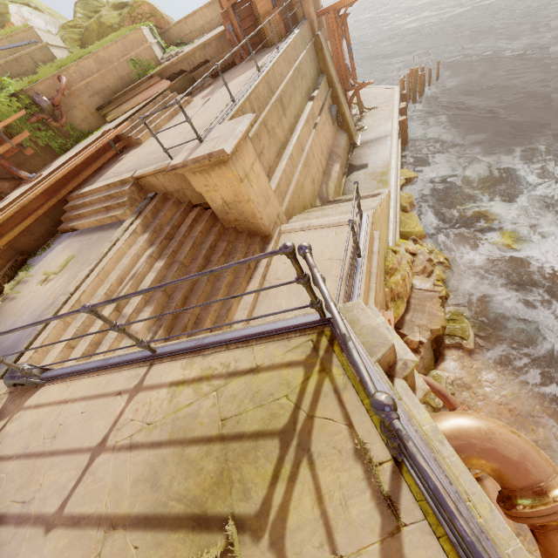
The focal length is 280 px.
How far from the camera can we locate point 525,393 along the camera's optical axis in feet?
23.6

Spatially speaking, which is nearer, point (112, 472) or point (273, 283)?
point (112, 472)

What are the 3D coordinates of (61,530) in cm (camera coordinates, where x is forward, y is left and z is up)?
(240, 187, -216)

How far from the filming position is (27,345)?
4766mm

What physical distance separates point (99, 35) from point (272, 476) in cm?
2084

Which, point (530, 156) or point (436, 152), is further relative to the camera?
point (436, 152)

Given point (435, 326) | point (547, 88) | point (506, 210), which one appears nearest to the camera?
point (435, 326)

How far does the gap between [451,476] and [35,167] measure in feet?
44.5

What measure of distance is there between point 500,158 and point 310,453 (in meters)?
17.7

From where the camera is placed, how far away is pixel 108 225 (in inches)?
278

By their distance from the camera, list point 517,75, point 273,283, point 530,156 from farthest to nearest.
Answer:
point 517,75, point 530,156, point 273,283

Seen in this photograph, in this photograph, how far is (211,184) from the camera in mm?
6008

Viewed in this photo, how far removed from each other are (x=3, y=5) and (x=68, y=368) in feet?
74.9

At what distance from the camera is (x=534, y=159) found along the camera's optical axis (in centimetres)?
1303

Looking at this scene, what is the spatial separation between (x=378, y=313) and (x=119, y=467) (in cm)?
287

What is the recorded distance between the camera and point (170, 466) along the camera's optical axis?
2.38 metres

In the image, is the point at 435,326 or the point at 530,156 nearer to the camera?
the point at 435,326

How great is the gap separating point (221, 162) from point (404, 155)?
50.1ft

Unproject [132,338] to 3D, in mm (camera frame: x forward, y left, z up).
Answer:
(3018, 1580, -646)

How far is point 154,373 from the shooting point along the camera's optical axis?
3143 mm

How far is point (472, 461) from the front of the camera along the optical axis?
267cm

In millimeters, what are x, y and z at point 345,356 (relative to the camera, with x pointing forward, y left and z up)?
(2389, -571, -661)

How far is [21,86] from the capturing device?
30.8 ft
